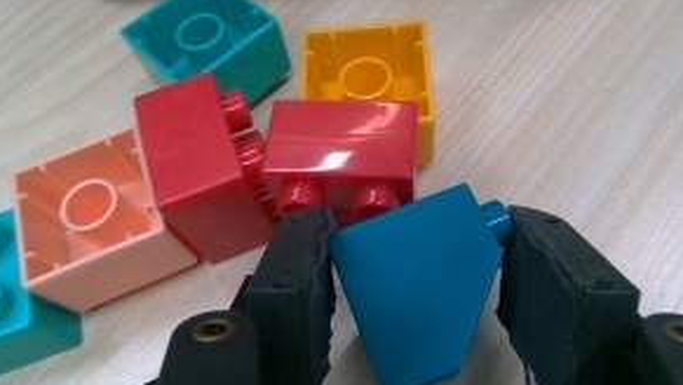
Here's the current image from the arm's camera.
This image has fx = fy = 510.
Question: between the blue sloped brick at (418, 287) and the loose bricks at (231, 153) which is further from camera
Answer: the loose bricks

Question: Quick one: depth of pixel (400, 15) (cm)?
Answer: ~16.5 centimeters

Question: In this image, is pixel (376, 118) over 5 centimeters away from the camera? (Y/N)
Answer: Y

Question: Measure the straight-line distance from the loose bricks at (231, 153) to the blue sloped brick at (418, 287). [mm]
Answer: ~52 millimeters

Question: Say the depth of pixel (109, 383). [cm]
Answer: ~12.2 centimeters

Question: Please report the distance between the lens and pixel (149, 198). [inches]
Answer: ~4.7 inches

